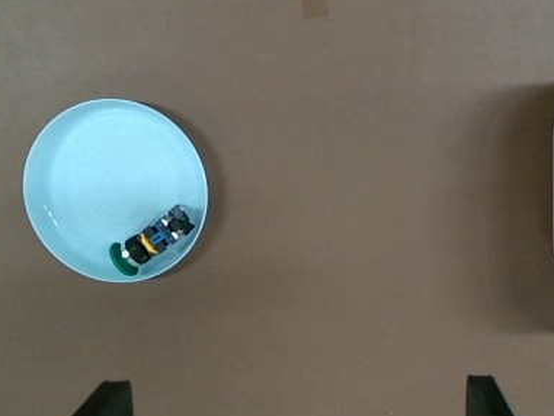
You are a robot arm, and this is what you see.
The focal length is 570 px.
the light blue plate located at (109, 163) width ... 18 cm
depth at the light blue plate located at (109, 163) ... 57 cm
